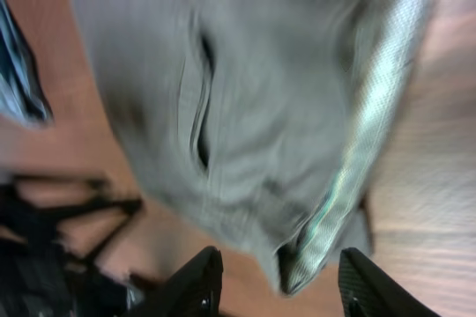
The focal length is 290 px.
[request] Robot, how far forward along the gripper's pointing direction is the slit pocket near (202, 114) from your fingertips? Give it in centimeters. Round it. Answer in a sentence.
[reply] Only counting the approach direction, the slit pocket near (202, 114) is forward of the fingertip plane by 18 centimeters.
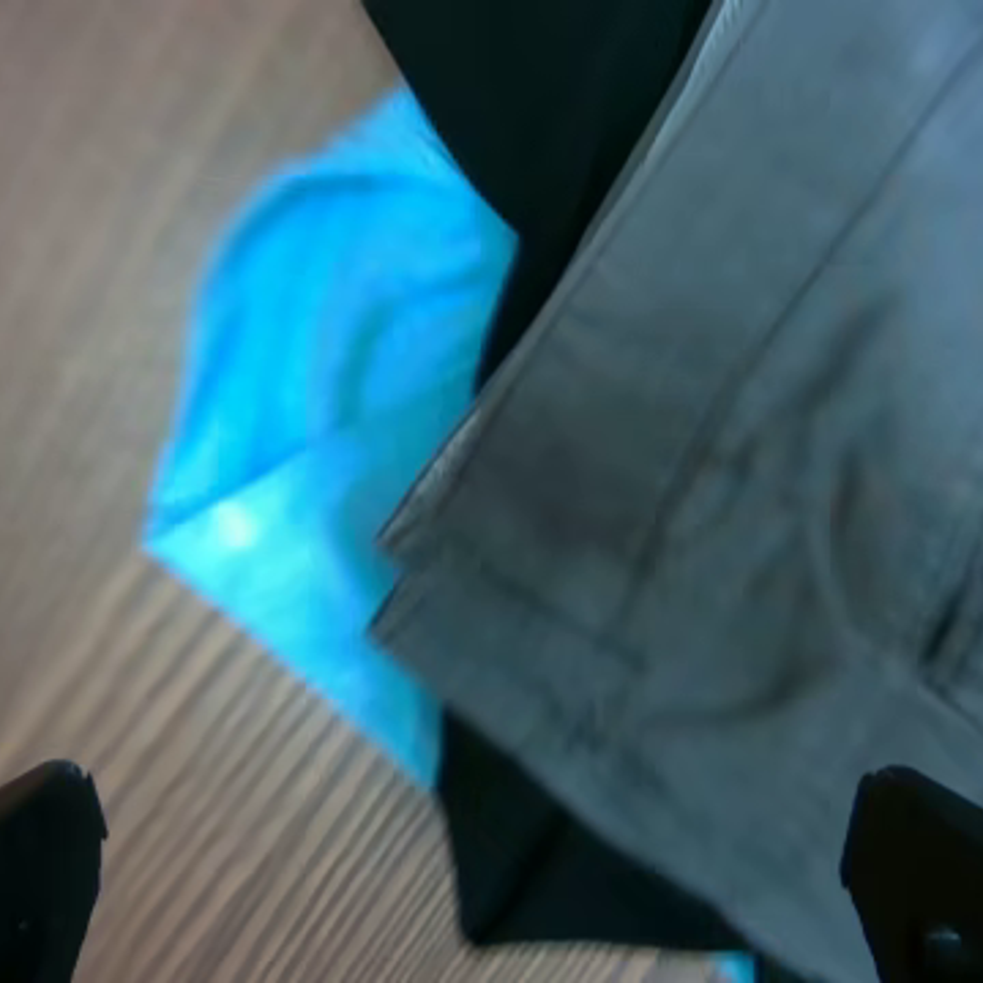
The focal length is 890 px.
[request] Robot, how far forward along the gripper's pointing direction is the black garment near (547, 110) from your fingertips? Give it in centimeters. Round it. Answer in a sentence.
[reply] Only counting the approach direction, the black garment near (547, 110) is forward of the fingertip plane by 13 centimeters.
